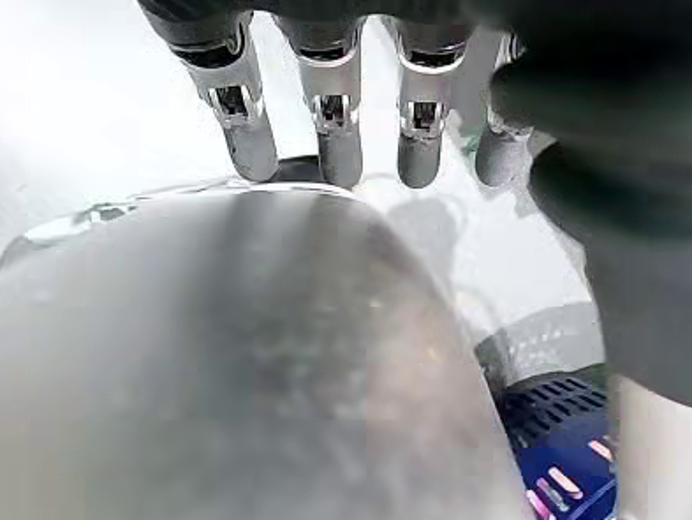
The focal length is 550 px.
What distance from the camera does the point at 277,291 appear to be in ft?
0.487

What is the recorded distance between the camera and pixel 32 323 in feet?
0.449

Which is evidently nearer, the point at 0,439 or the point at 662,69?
the point at 662,69

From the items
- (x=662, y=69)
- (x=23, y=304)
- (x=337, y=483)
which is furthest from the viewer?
(x=23, y=304)

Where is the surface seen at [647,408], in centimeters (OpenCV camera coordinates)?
(3.9, 1.9, 6.8)

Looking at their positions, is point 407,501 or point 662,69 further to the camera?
point 407,501

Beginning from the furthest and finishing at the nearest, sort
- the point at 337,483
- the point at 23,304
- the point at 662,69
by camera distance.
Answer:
1. the point at 23,304
2. the point at 337,483
3. the point at 662,69

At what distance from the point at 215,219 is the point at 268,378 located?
8.2 cm

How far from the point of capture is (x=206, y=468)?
0.324 ft

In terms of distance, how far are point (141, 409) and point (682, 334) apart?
0.097 metres

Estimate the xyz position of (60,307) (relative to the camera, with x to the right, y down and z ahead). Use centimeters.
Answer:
(-7.0, 1.2, 14.1)

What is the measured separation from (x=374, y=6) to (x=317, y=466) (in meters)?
0.077

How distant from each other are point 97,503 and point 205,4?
0.084 meters

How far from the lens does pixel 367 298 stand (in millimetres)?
148

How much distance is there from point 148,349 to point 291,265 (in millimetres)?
49

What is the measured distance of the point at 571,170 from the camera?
0.201ft

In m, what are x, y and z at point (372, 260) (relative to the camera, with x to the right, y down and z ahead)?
(0.008, 0.000, 0.172)

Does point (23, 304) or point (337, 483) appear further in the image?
point (23, 304)

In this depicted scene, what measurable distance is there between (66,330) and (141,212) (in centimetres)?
6.6

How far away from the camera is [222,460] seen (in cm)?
10.0

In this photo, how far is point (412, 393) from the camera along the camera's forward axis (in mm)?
124

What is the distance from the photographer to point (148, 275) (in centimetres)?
15.1

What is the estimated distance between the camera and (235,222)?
182 millimetres
